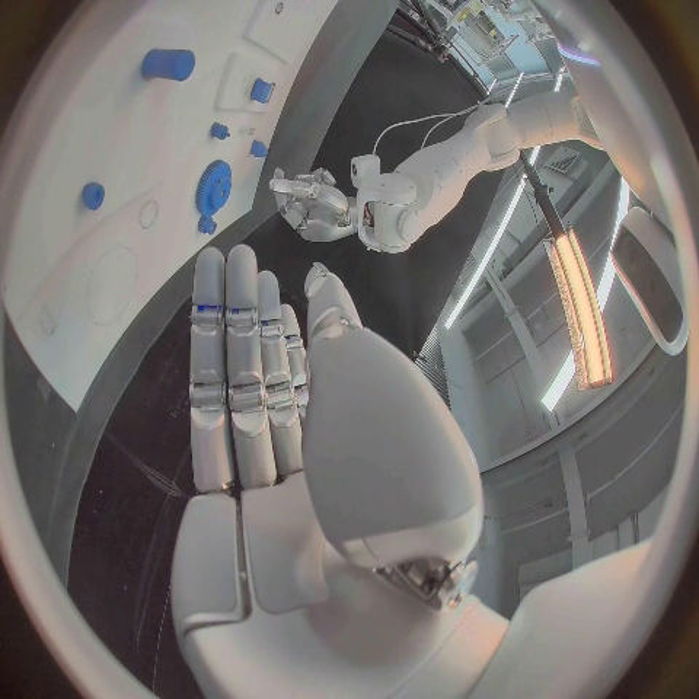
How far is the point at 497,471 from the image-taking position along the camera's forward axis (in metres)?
1.460

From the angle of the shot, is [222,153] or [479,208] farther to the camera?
[479,208]

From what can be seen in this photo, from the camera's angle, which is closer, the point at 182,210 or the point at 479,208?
the point at 182,210

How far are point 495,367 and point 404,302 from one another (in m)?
2.177

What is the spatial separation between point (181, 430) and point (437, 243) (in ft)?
4.936

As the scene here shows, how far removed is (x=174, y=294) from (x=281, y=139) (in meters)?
0.304

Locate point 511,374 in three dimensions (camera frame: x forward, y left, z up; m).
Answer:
(2.139, -2.370, -0.291)

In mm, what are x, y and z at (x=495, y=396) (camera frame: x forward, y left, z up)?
(2199, -2117, -530)

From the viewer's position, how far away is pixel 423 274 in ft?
3.819

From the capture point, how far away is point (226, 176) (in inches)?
7.25

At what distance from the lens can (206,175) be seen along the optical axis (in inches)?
6.26

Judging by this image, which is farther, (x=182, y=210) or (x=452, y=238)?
(x=452, y=238)

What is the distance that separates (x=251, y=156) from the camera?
0.763 ft

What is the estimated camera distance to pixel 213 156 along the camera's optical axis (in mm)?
156

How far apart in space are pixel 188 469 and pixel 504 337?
10.890 ft

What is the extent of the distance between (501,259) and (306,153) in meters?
3.364

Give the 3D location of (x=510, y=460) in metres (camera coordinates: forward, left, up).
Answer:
(1.362, -1.616, -0.865)

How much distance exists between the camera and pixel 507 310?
1.903 meters

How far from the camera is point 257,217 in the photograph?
40.3 centimetres

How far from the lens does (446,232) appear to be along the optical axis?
1.070 m

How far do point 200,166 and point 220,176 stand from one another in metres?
0.031
